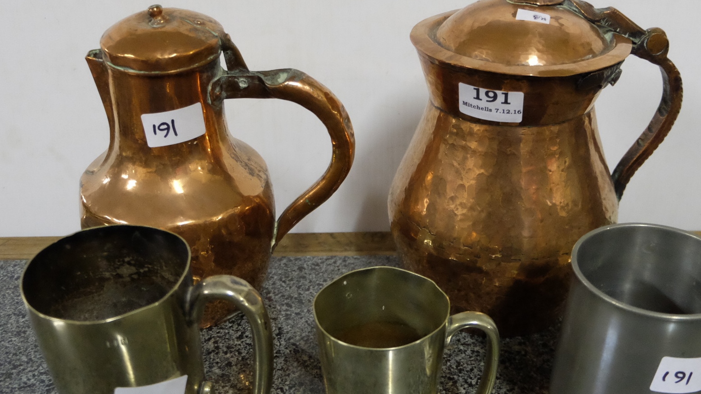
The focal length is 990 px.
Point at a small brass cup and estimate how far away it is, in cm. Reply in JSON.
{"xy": [390, 366], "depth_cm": 50.6}
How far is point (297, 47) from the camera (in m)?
0.714
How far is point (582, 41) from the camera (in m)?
0.573
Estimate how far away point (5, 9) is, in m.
0.691
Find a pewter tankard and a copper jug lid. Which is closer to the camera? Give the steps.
Pewter tankard: pixel (650, 356), depth ≈ 49.5 cm
Copper jug lid: pixel (162, 41), depth ≈ 56.5 cm
Comparison: 49.5 < 56.5
Answer: pewter tankard
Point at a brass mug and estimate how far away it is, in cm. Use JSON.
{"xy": [137, 348], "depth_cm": 49.2}
